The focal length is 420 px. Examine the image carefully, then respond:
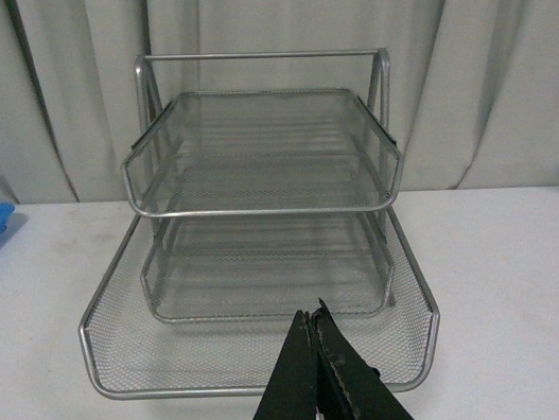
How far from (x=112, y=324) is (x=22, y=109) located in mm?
452

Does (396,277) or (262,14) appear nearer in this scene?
(396,277)

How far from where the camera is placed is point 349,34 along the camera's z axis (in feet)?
1.979

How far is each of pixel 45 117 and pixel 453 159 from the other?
651mm

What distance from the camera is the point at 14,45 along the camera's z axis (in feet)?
1.889

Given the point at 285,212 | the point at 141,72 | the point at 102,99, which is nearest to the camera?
the point at 285,212

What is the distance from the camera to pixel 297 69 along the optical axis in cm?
62.9

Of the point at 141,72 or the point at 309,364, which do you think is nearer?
the point at 309,364

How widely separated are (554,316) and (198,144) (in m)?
0.530

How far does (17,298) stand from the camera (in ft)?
1.656

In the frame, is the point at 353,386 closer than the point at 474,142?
Yes

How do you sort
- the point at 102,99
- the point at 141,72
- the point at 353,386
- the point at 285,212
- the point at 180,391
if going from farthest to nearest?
the point at 102,99, the point at 141,72, the point at 285,212, the point at 180,391, the point at 353,386

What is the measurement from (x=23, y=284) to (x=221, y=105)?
374mm

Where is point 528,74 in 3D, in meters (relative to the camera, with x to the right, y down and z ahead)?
(0.358, -0.195, 0.628)

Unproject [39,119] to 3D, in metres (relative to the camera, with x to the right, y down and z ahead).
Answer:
(-0.366, -0.139, 0.628)

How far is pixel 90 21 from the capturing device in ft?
1.838

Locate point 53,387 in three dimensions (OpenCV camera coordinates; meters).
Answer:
(-0.219, 0.172, 0.390)

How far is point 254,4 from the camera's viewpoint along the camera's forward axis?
1.891 feet

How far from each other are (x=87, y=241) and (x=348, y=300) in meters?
0.389

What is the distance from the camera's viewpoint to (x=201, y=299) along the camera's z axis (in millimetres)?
499

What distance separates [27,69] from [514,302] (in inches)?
28.48

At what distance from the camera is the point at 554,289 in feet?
1.728

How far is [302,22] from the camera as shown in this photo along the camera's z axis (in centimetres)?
59.4
